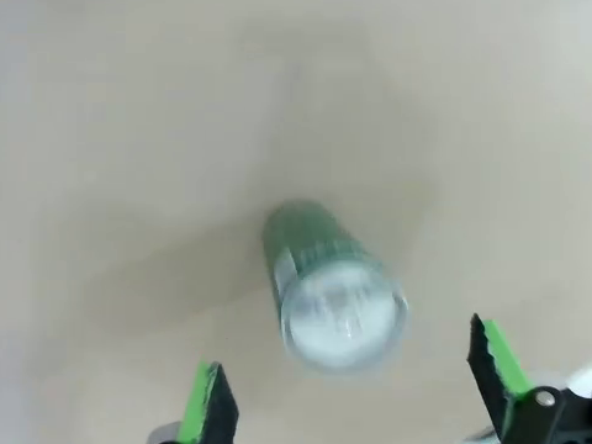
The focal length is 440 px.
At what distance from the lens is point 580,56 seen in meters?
0.298

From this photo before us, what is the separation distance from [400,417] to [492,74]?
296mm

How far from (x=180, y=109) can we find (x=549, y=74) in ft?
0.908

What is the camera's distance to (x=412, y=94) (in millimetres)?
291

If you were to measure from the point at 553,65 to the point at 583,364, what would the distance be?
1.007ft

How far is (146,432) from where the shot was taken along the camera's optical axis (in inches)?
12.97

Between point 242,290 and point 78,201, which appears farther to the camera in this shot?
point 242,290

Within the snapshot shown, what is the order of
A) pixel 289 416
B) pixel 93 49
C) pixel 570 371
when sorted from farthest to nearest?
pixel 570 371, pixel 289 416, pixel 93 49

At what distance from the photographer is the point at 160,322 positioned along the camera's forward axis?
309 mm

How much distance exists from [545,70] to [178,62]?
10.69 inches

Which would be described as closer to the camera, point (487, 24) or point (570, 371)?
point (487, 24)

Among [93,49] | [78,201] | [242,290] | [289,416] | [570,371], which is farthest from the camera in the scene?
[570,371]

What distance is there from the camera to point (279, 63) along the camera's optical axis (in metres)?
0.275

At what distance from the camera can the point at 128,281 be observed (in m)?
0.298

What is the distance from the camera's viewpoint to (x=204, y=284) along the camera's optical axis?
0.306m

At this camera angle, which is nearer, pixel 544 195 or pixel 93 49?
pixel 93 49

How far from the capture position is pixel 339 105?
28.7cm

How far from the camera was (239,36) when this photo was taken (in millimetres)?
267

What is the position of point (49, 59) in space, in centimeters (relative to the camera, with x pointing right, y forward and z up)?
(-16.4, 25.2, 10.8)

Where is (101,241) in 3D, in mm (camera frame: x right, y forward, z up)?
(-134, 288, -12)

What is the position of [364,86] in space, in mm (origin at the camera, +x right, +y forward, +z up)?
(45, 285, 90)

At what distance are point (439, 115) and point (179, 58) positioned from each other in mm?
180

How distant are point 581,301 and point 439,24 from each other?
289 millimetres
